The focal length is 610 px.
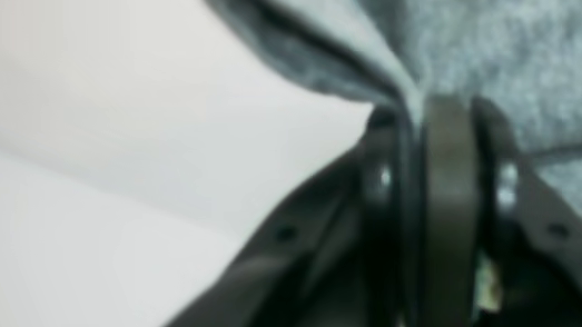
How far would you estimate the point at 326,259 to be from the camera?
87 mm

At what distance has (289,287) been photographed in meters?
0.08

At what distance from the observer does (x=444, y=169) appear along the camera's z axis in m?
0.09

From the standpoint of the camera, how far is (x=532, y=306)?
8.1 cm

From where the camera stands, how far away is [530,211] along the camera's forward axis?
86 millimetres
